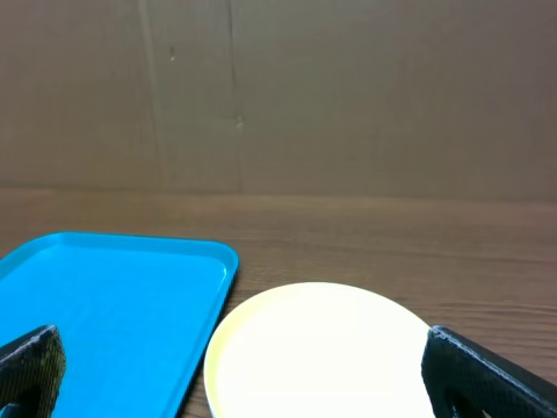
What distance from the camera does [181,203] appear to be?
0.62 m

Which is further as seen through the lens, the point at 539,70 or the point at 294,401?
the point at 539,70

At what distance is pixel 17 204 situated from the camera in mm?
638

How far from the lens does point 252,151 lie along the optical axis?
0.63m

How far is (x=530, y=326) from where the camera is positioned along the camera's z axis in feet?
1.17

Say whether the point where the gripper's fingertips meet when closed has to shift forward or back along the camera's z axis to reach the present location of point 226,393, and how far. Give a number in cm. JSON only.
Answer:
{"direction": "forward", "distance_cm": 18.7}

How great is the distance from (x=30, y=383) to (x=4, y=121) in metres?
0.80

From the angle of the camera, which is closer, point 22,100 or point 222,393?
point 222,393

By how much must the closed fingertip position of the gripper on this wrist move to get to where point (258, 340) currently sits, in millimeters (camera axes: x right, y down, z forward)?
(-9, 81, 235)

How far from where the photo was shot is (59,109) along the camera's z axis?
2.139 feet

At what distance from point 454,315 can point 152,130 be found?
0.53 metres

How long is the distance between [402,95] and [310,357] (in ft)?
1.33

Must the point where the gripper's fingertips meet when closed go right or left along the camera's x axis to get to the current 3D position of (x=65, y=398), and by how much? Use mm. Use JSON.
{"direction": "left", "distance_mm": 159}

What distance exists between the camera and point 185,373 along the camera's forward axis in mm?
305

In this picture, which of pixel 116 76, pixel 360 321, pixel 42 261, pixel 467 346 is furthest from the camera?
pixel 116 76

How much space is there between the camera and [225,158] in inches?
25.29

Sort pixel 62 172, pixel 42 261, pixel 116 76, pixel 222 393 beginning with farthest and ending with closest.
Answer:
1. pixel 62 172
2. pixel 116 76
3. pixel 42 261
4. pixel 222 393

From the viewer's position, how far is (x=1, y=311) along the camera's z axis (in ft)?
1.23

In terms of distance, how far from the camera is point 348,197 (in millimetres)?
627

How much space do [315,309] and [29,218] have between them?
1.662 ft

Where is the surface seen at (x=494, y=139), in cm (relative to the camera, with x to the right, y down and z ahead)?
(30.9, -9.9, 57.0)

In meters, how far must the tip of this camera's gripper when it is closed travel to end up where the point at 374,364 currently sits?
0.25

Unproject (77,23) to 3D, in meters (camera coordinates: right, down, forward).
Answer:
(-0.330, -0.305, 0.584)

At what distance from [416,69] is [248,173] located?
29.6 centimetres

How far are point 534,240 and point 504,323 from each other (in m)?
0.18

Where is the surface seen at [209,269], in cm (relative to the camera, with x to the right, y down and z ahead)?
(-8.2, 7.2, 44.0)

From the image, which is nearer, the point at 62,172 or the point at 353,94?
the point at 353,94
